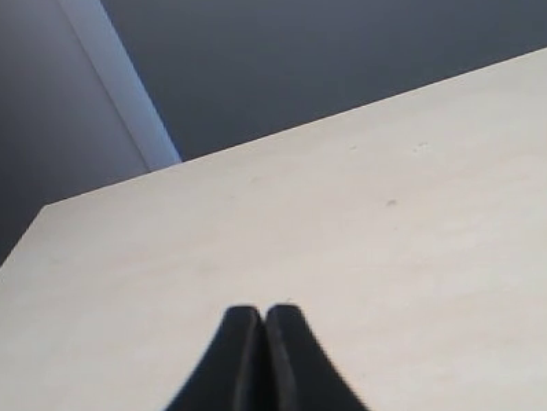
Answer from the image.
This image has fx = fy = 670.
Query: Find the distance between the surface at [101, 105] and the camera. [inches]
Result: 35.9 in.
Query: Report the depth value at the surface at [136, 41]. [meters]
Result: 0.858 m.
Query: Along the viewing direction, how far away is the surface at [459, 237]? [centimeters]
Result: 47.5 cm.
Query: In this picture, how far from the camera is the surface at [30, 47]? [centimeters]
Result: 87.3 cm.
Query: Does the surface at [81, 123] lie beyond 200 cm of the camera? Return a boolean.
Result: False
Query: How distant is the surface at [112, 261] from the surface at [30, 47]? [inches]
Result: 15.7 in.
